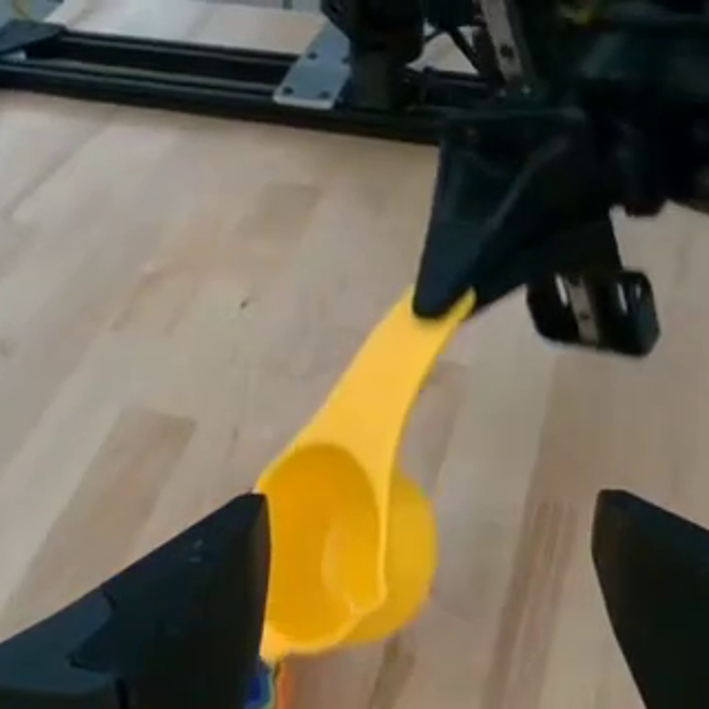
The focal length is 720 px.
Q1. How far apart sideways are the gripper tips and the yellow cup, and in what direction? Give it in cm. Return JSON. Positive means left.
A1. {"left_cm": 1.8}

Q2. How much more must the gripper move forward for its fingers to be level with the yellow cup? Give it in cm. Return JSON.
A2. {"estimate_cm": 12.4}

